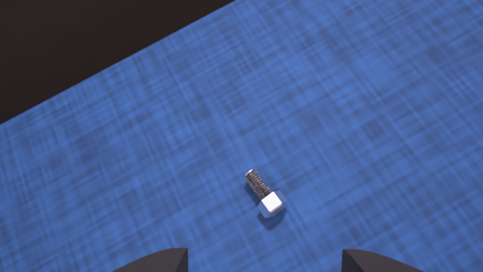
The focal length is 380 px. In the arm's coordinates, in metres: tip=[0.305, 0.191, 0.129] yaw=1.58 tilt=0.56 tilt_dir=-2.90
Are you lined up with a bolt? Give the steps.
Bolt: pixel (265, 194)
Spot straight below the gripper: (278, 269)
Error right in the image: about -0.008 m
Error up in the image: about 0.053 m
Image right, in the arm's axes = (cos(yaw), sin(yaw)) = (cos(1.58), sin(1.58)) = (-0.009, 1.000)
Image up, in the arm's axes = (-sin(yaw), cos(yaw)) = (-1.000, -0.009)
Move = error right * image right + error up * image up = -0.008 * (-0.009, 1.000) + 0.053 * (-1.000, -0.009) = (-0.053, -0.008) m
Target = tip + move = (0.305, 0.191) + (-0.053, -0.008) = (0.252, 0.183) m
Distance to move = sqrt((-0.053)^2 + (-0.008)^2) = 0.054 m
Lined up (within 0.02 m)? 0.054 >= 0.02, so no
